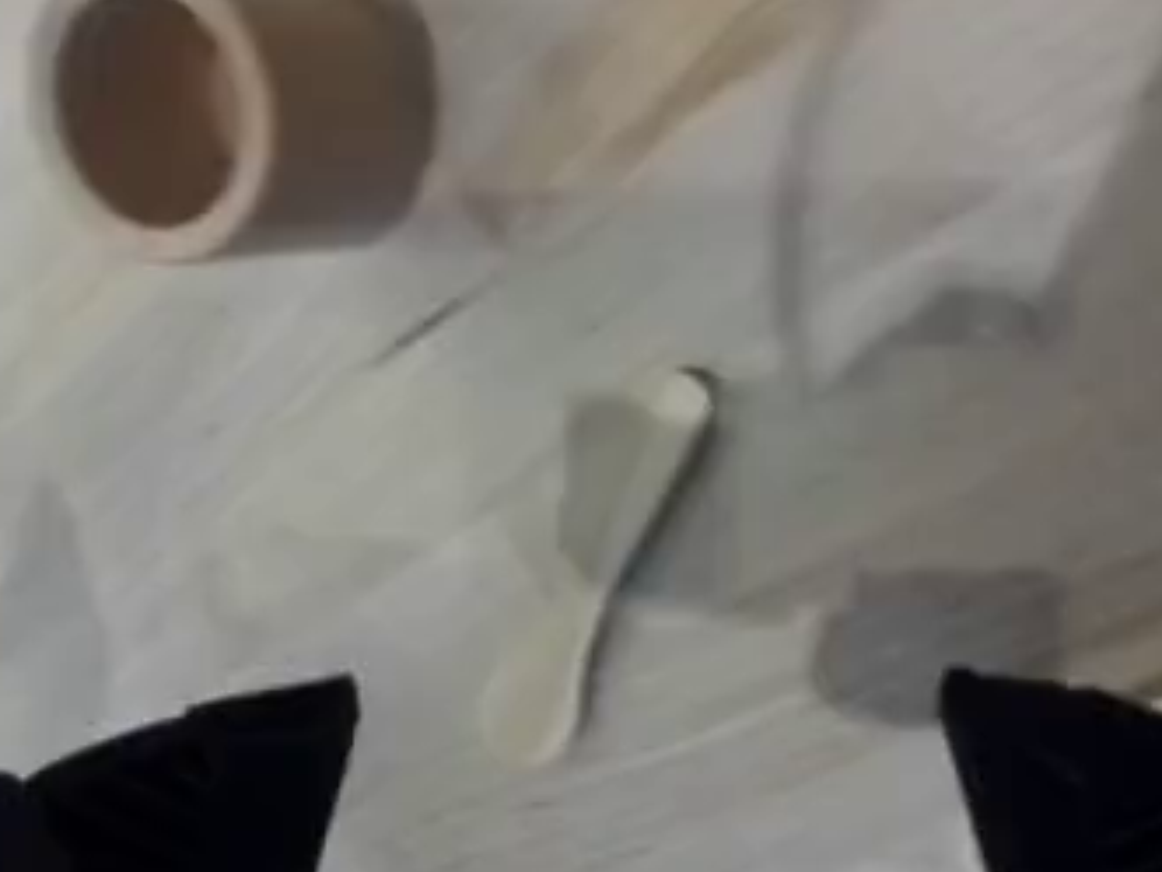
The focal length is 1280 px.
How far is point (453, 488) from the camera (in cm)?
31.2
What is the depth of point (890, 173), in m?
0.25
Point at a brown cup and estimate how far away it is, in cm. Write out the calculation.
Position in the image: (166, 89)
Endpoints: (40, 126), (432, 126)
Span in pixels = 432 − 40 = 392 px
True span ≈ 7.9 cm
Depth = focal length × true span ÷ span in pixels = 1280 × 7.9 ÷ 392 = 25.8 cm
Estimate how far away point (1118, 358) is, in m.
0.25
